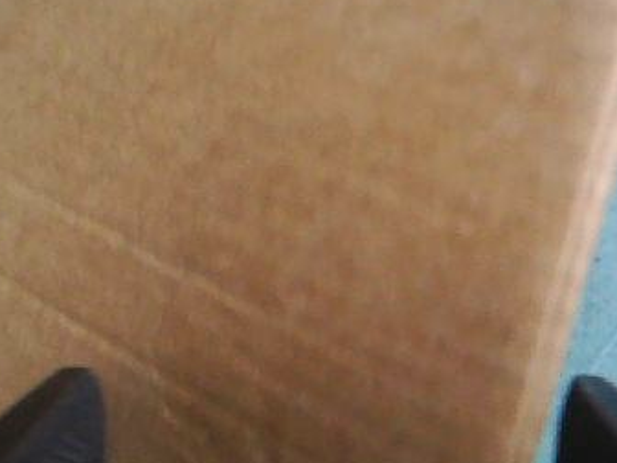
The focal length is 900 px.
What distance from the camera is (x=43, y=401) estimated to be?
4.22 inches

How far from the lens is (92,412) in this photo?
11.5 centimetres

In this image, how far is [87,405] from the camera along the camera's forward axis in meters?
0.112

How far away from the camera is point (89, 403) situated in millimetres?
113

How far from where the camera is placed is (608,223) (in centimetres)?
22.1
